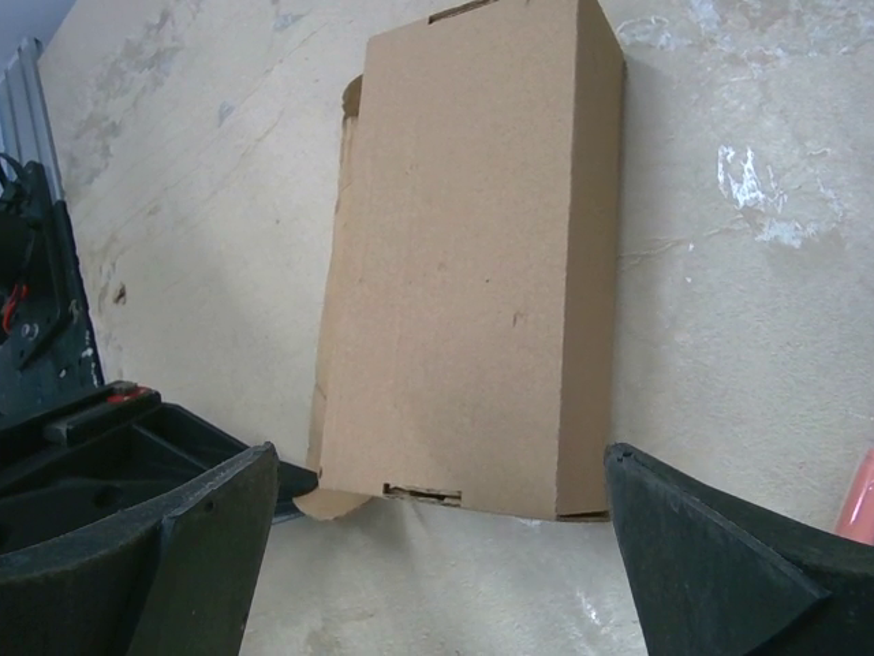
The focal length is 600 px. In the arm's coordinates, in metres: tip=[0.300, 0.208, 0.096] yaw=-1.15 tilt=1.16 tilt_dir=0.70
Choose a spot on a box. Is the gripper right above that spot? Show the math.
Box: pixel (464, 390)
Going straight down, the gripper lands at: (500, 449)
Error right in the image: about -0.012 m
Error up in the image: about 0.018 m
Image right, in the arm's axes = (cos(yaw), sin(yaw)) = (cos(-1.15), sin(-1.15)) = (0.408, -0.913)
Image up, in the arm's axes = (-sin(yaw), cos(yaw)) = (0.913, 0.408)
Move = error right * image right + error up * image up = -0.012 * (0.408, -0.913) + 0.018 * (0.913, 0.408) = (0.012, 0.018) m
Goal = tip + move = (0.300, 0.208) + (0.012, 0.018) = (0.312, 0.226) m
Length of the move = sqrt(0.012^2 + 0.018^2) = 0.022 m
Lined up (within 0.02 m)? 0.022 >= 0.02, so no
